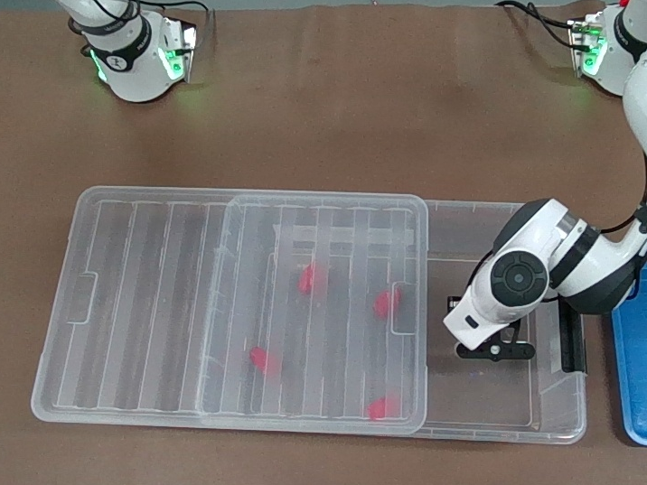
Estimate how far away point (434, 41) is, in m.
1.34
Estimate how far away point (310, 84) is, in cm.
130.2
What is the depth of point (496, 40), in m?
1.35
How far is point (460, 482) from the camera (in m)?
1.01
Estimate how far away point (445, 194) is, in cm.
121.4
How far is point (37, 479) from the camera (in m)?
1.03
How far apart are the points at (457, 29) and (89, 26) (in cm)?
76.2
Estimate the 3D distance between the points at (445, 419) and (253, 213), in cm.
48.7
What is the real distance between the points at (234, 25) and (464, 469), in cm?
109.4
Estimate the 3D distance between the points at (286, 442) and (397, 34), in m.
0.91
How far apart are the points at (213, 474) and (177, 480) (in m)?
0.06
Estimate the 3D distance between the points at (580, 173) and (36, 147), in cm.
114.6
